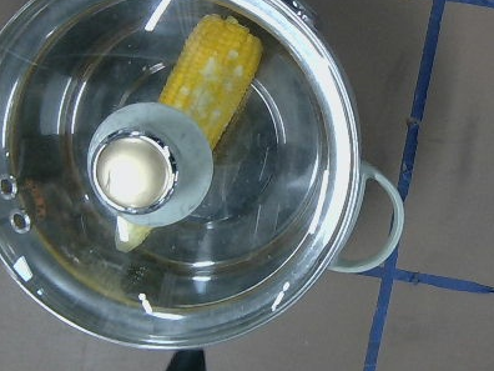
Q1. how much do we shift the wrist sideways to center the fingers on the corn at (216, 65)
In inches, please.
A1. left: 3.2 inches

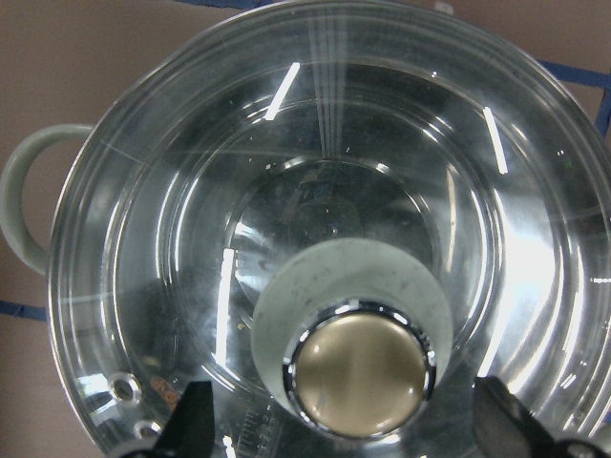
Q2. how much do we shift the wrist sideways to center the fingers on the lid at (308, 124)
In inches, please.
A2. left: 0.4 inches

